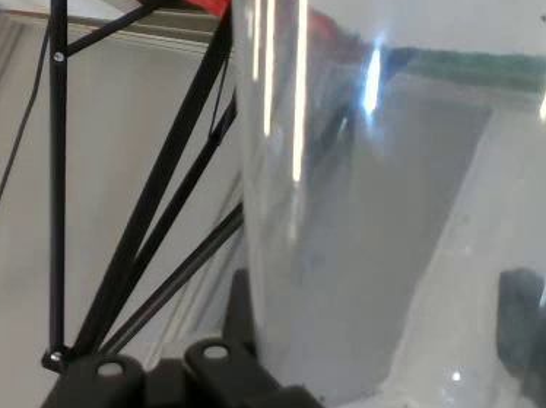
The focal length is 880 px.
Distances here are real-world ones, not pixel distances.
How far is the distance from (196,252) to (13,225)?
1.41 metres

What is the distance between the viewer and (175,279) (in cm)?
82.8

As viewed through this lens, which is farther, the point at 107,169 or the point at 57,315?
the point at 107,169

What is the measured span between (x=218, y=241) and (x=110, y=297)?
14.3 centimetres

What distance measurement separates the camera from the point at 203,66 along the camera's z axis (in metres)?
0.89

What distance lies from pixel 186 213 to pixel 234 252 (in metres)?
0.17

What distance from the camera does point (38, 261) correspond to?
6.265ft

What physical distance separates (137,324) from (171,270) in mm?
407

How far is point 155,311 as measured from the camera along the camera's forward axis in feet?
2.77

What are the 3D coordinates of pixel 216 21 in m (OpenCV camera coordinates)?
(-0.090, -0.295, 1.404)

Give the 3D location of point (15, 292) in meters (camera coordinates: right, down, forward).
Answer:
(-0.575, 0.198, 1.960)

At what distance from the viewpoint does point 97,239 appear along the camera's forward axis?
166.4cm

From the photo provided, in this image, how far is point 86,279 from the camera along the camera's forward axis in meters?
1.64

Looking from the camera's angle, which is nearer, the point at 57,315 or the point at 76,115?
the point at 57,315

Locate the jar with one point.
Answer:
(440,142)

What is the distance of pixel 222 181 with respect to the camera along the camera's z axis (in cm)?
120.6

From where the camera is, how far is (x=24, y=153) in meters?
2.24
